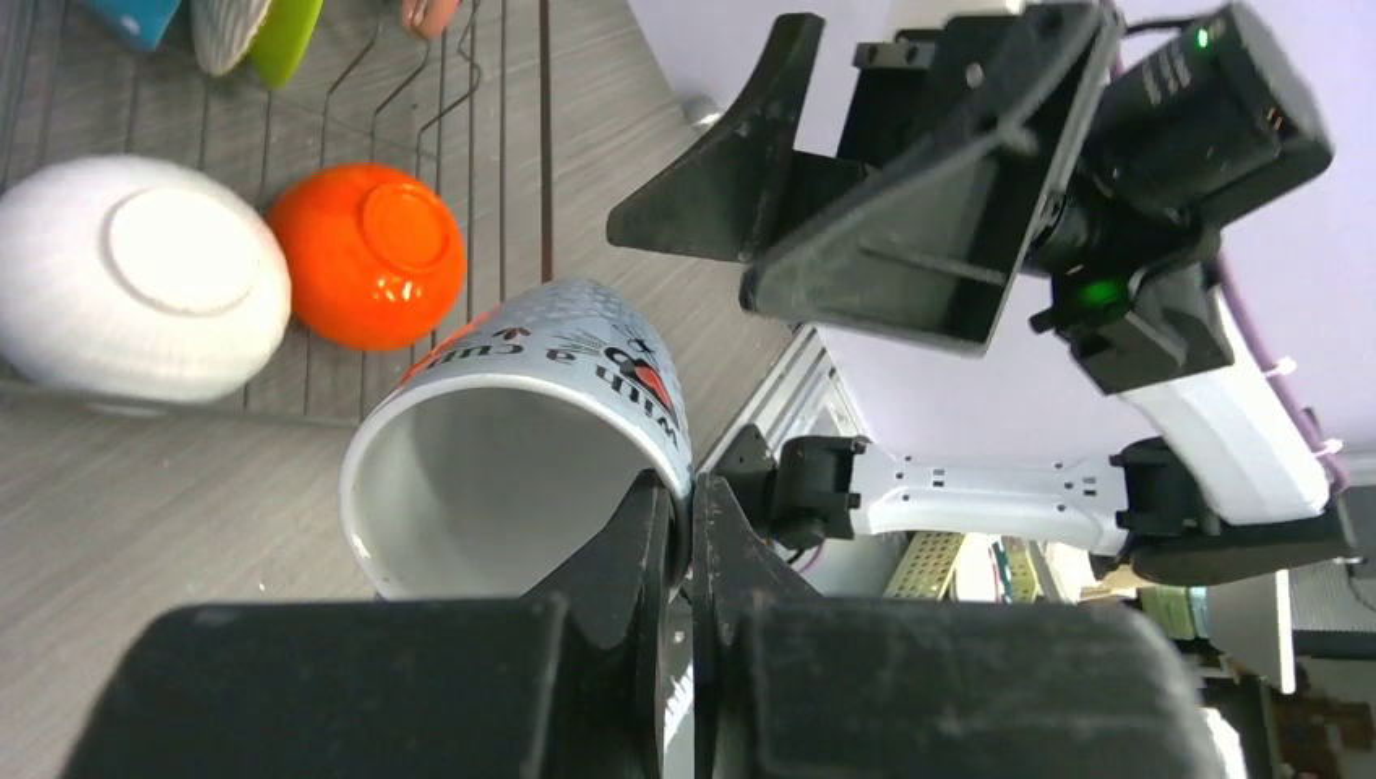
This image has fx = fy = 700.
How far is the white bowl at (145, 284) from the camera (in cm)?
30.0
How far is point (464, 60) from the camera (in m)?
0.544
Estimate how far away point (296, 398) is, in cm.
39.9
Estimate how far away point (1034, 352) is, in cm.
77.8
